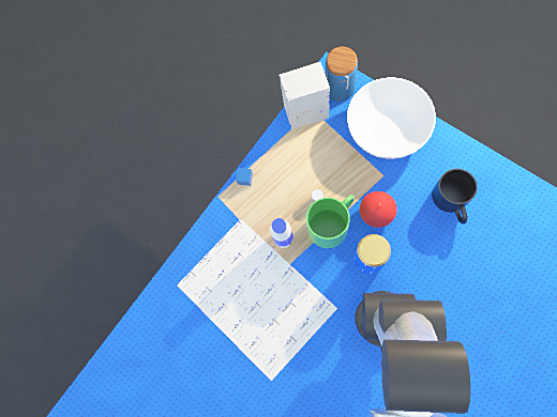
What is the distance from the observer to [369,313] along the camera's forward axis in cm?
102.6

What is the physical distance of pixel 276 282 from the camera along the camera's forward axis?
1.217 meters

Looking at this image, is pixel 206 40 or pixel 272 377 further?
pixel 206 40

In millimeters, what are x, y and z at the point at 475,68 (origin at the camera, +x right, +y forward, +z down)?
(793, 2229, -565)

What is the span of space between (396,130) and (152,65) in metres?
1.425

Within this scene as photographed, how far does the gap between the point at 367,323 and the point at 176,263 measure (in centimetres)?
46.7

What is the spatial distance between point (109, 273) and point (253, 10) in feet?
4.214

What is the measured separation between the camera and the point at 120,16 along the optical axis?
2425 millimetres

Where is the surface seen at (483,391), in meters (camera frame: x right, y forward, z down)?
(0.417, 1.133, 0.374)

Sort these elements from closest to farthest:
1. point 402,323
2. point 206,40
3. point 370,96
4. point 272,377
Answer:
point 402,323, point 272,377, point 370,96, point 206,40

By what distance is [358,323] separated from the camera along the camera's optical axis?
1.151 m

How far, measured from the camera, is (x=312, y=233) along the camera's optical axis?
1.139m

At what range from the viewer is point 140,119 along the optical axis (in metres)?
2.293

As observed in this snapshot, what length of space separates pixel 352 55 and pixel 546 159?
4.195 ft

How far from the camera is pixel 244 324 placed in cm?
120.1

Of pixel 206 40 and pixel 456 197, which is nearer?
pixel 456 197

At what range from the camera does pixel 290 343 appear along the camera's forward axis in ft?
3.883
